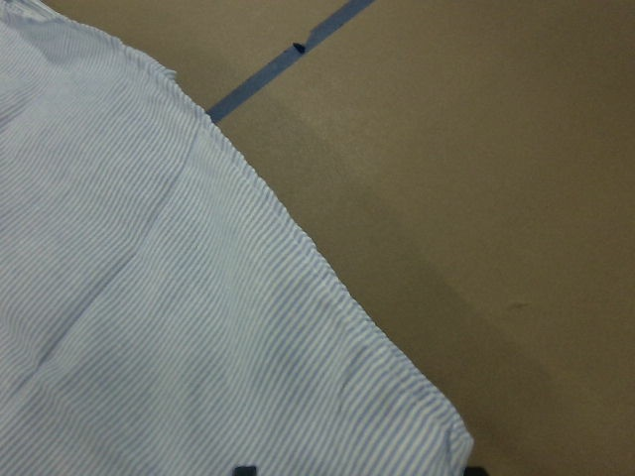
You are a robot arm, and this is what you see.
[request] From this vantage point, how far off is the spot at 105,403? No need to be exact. Reply in plain English.
[reply] About 183 millimeters.
[request] How far off is the spot at 357,356 from whoever took this picture? No need to be exact. Reply in plain English.
[reply] I'd estimate 166 millimeters.
[request] Camera-to-spot at 596,42 range? No need to be exact. Reply in plain English.
[reply] It's roughly 211 millimeters from the lens.
[request] How far is the spot at 312,16 away from the spot at 457,178? No need to be exact. Reply in plain English.
[reply] It's about 122 millimeters.
[request] Tell me the distance from the camera to the spot at 457,178. No need to be exact. Reply in plain English.
[reply] Looks like 197 millimeters.
[request] Between the spot at 596,42 and the spot at 357,356, what's the distance? No need to be exact. Reply in plain English.
[reply] Just about 182 millimeters.
